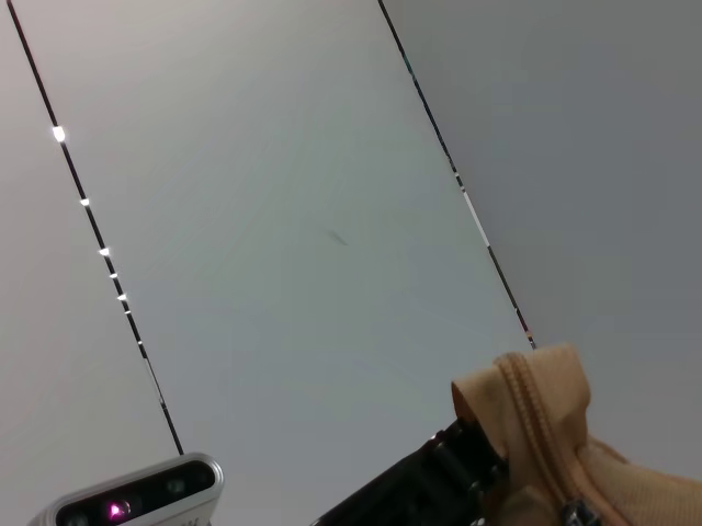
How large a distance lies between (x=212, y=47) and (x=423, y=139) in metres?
0.260

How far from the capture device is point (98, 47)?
2.393ft

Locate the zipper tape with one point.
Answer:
(532, 410)

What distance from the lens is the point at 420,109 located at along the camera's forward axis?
0.781 m

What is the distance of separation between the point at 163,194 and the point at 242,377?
213mm

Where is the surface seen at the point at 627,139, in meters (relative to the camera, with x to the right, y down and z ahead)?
(0.215, -0.100, 0.534)

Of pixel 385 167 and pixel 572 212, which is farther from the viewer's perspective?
pixel 385 167

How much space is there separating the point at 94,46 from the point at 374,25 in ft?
1.033

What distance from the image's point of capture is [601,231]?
1.967 feet

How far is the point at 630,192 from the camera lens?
1.816 ft

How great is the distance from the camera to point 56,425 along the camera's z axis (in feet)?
2.166

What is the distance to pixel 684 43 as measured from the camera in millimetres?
458

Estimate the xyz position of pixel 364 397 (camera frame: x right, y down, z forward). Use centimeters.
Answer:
(0.7, 14.3, 71.6)

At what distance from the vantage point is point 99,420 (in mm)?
669

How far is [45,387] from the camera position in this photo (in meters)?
0.663

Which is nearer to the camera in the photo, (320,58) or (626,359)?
(626,359)

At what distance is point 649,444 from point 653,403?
0.052 m
